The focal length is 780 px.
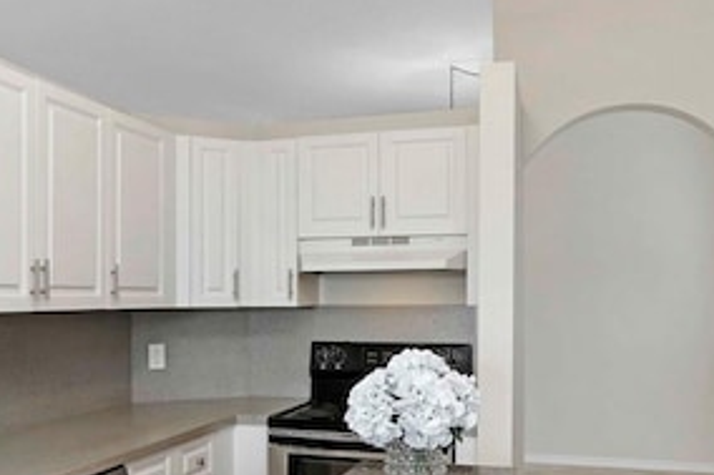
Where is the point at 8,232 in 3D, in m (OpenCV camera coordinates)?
(-1.12, -0.01, 2.51)

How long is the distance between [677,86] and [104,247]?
254cm

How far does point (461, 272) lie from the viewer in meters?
3.69

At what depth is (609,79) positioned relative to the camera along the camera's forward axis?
361 centimetres

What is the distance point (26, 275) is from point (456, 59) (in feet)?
10.7

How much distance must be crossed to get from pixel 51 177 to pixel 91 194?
24cm

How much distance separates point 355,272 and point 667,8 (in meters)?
1.82

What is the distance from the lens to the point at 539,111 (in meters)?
3.68

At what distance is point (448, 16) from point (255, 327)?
1.98 meters

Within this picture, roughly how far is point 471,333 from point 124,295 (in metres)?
1.64

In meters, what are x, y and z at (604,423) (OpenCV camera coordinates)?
(2.09, 1.58, 6.42)

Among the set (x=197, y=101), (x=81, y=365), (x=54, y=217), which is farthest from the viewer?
(x=197, y=101)

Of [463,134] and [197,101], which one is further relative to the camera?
[197,101]

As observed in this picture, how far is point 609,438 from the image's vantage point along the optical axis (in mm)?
6401

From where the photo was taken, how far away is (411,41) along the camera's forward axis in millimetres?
4738

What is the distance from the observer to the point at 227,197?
12.2 ft

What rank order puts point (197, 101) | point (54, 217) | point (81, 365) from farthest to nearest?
1. point (197, 101)
2. point (81, 365)
3. point (54, 217)

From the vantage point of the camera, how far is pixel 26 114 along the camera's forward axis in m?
2.64

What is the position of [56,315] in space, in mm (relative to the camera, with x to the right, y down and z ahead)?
(-1284, 342, 3290)

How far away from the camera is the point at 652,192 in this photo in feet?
21.0

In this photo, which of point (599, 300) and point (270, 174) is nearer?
point (270, 174)

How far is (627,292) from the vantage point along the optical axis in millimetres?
6414

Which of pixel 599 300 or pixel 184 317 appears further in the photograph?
pixel 599 300
